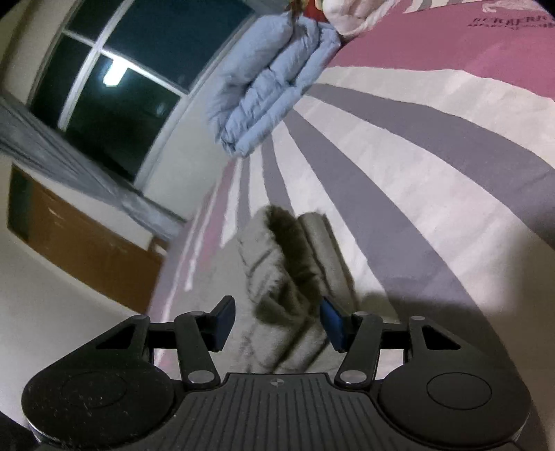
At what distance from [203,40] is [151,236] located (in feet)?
5.083

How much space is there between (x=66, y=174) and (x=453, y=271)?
7.242ft

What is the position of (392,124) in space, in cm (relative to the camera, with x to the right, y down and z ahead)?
(13.0, -13.2, 25.4)

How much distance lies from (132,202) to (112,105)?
0.768 m

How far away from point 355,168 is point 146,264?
2188 mm

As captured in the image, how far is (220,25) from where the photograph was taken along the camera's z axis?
4.079 feet

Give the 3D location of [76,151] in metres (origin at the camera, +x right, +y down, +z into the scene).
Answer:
(-1.519, -0.669, 1.420)

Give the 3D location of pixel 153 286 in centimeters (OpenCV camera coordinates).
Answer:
(-115.7, 42.6, 218.5)

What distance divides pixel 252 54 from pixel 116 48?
1.460 m

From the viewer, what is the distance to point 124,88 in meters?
1.377

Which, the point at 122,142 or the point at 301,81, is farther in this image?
the point at 122,142

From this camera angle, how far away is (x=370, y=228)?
0.213 metres

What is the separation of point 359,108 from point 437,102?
0.519 feet

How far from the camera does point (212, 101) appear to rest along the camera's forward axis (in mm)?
732

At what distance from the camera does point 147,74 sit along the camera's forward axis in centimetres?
135.1

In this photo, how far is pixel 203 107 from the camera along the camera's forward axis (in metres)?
1.514

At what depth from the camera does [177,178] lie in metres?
1.749

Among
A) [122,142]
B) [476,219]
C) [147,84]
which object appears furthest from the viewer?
[122,142]

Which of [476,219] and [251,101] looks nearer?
[476,219]

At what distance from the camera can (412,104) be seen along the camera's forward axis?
0.237m

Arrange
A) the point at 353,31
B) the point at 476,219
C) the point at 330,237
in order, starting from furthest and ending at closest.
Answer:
the point at 353,31 > the point at 330,237 > the point at 476,219

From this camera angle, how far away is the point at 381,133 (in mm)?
263

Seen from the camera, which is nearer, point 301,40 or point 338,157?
point 338,157
